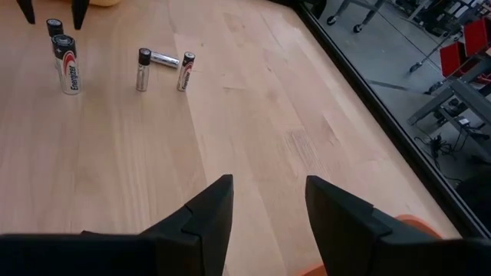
Q1. sideways and vertical correction to aim the gripper at the small dark battery located at (143, 52)? Report lengths in mm. No need to be exact.
A1. Left 97 mm; up 51 mm.

Q2. How far off are the gripper fingertips from the silvery battery located at (159, 57)? Report lengths in mm. No need to be exact.
A2. 213 mm.

Q3. What is the forward (approach-axis) distance from the jaw tips to the small dark battery located at (143, 52)? Report lengths in mm. No need to be exact.
A3. 120 mm.

